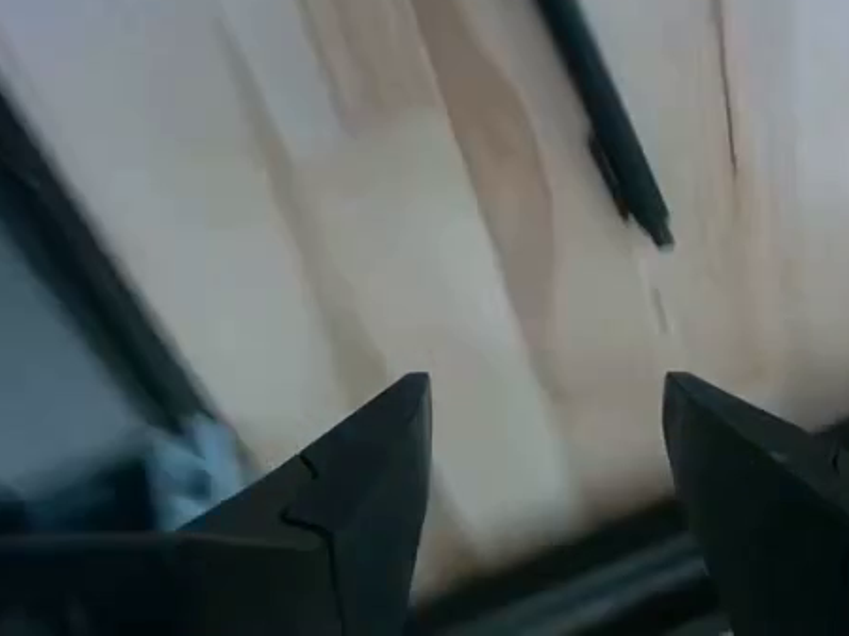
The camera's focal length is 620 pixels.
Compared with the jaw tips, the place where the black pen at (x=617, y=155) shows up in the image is higher.
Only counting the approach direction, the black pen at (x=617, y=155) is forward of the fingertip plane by 88 mm.
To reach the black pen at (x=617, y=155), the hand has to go right.
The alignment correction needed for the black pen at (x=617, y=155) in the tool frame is 23 mm right and 31 mm up.
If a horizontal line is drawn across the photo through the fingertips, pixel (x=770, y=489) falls below it.
